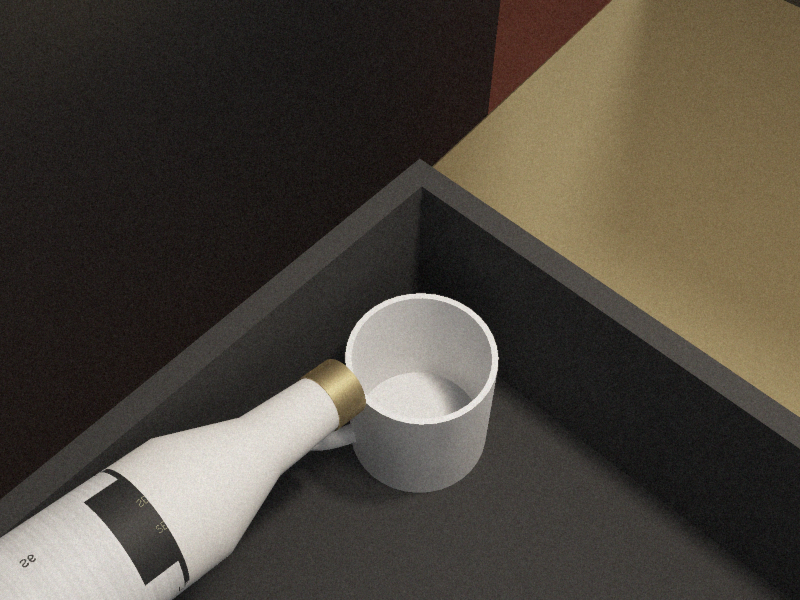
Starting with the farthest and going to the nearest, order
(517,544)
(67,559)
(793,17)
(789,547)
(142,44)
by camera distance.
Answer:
(793,17) > (142,44) > (517,544) > (789,547) > (67,559)

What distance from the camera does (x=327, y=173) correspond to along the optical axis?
0.913m

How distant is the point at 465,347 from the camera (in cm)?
53.4

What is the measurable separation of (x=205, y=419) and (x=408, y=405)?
5.17 inches

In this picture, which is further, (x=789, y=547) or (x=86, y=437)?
(x=789, y=547)

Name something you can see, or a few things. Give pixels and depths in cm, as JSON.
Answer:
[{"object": "mug", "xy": [420, 380], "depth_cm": 57.3}]

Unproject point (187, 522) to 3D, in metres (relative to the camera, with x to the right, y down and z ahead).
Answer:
(-0.084, 0.088, 0.394)

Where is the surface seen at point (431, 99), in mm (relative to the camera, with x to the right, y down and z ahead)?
(32, -201, 1001)

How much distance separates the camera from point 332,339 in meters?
0.532

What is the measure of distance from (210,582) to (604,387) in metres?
0.223

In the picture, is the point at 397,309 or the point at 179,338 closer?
the point at 397,309

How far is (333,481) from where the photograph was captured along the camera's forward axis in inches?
21.31

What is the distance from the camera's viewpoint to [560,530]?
0.526 m

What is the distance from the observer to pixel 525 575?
512 millimetres

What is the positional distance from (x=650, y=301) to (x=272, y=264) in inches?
16.27

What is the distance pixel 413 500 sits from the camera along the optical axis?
1.756 feet

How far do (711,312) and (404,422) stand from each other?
237mm

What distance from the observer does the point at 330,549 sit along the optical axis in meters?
0.520
